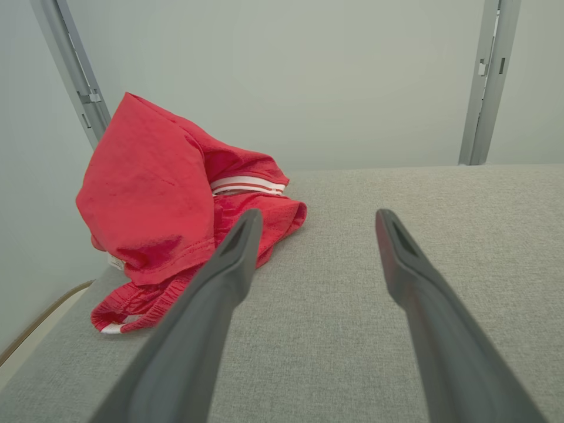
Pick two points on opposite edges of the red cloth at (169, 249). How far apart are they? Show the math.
Real span ~ 19.9 cm
Endpoints: (133, 329), (219, 141)
Apparent span = sqrt((219 - 133)**2 + (329 - 141)**2) = 207 px
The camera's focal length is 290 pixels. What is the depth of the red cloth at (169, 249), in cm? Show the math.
Depth = focal length * real span / apparent span = 290 * 19.9 / 207 = 27.9 cm
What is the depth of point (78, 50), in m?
0.68
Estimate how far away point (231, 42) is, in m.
0.67
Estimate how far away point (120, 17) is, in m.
0.66
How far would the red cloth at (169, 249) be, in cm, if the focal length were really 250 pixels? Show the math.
Depth = focal length * real span / apparent span = 250 * 19.9 / 207 = 24.0 cm
